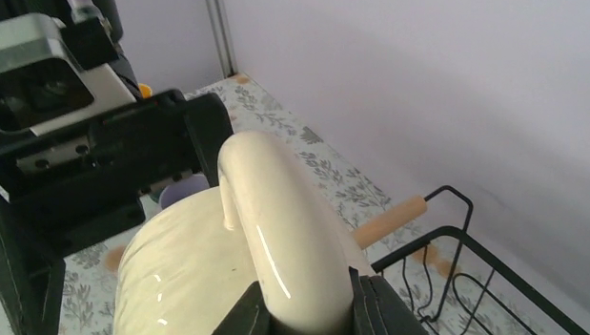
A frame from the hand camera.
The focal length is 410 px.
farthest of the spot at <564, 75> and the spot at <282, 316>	The spot at <564, 75>.
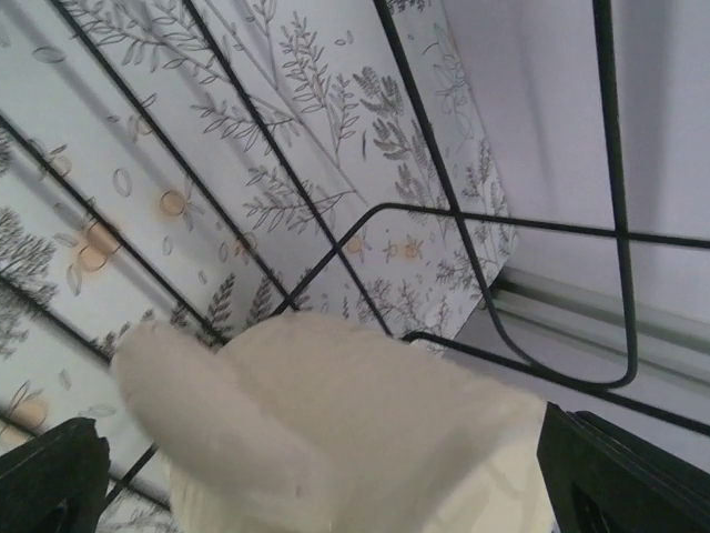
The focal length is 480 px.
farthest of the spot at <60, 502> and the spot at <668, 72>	The spot at <668, 72>.
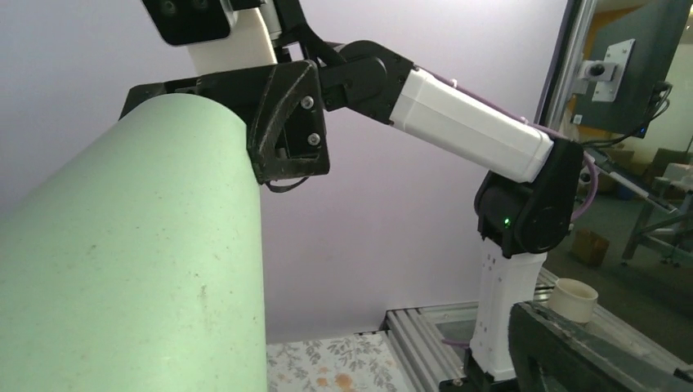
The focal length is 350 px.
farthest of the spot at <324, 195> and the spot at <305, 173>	The spot at <324, 195>.
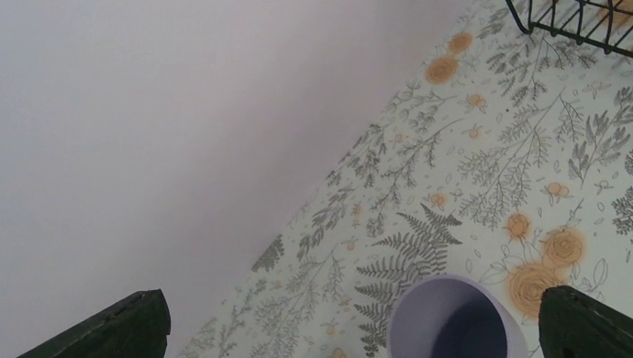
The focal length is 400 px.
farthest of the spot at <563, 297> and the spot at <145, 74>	The spot at <145, 74>.
